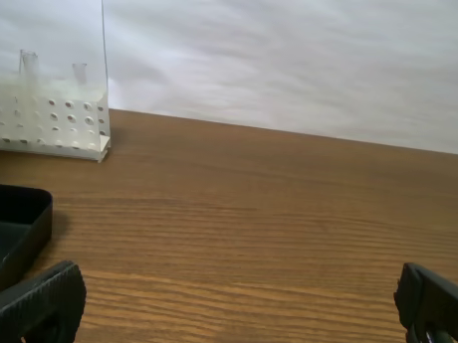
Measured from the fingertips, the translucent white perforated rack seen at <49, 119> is 0.419 metres away.
